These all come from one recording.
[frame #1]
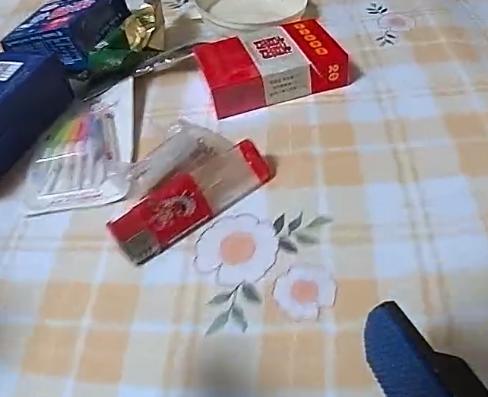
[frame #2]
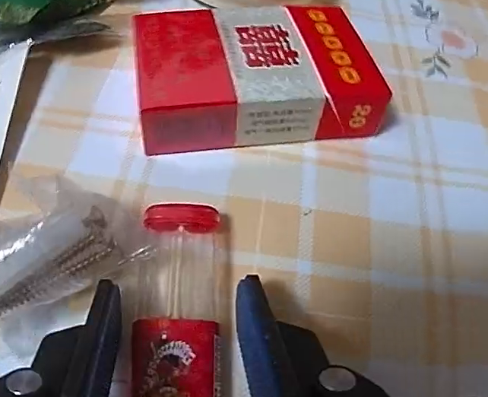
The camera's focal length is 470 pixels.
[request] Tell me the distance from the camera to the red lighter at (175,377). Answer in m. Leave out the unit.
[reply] 0.110
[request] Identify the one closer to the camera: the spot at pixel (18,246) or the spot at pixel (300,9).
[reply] spot at pixel (18,246)
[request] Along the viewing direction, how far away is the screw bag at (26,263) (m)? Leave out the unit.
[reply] 0.110
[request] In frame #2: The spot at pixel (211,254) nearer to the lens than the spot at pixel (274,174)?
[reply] Yes
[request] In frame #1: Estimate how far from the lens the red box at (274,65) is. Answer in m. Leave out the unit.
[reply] 0.272
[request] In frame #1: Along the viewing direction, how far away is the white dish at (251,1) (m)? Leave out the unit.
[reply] 0.376
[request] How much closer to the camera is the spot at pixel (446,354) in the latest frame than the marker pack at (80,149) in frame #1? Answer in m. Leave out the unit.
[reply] 0.140
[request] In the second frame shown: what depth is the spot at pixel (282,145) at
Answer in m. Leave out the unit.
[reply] 0.168
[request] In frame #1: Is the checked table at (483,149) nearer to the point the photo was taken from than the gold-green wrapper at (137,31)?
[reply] Yes
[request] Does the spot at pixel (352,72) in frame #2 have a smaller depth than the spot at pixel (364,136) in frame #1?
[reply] Yes
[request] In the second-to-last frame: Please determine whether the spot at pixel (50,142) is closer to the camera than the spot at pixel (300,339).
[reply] No
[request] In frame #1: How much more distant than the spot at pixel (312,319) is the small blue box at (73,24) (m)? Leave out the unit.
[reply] 0.127
